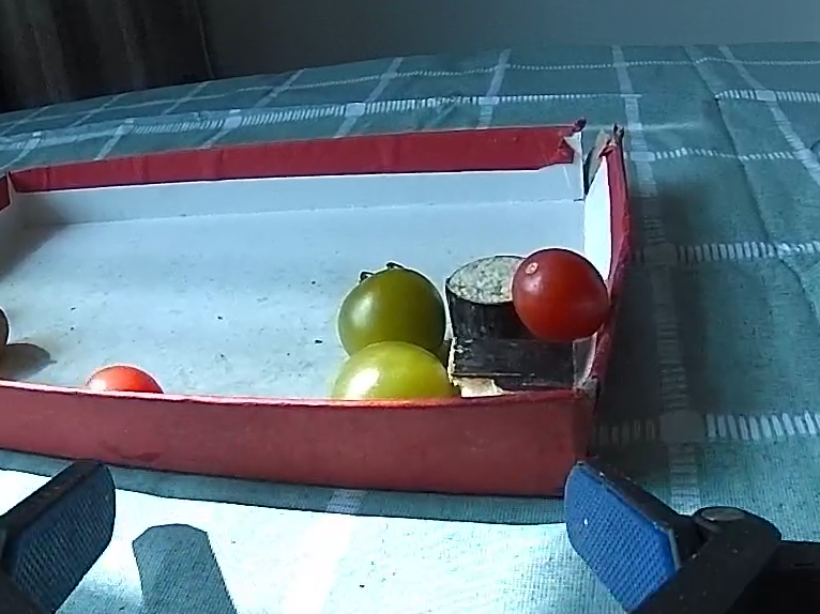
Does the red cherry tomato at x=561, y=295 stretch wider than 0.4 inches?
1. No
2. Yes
2. Yes
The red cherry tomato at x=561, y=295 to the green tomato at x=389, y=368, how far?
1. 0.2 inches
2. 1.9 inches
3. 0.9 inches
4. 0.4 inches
2. 1.9 inches
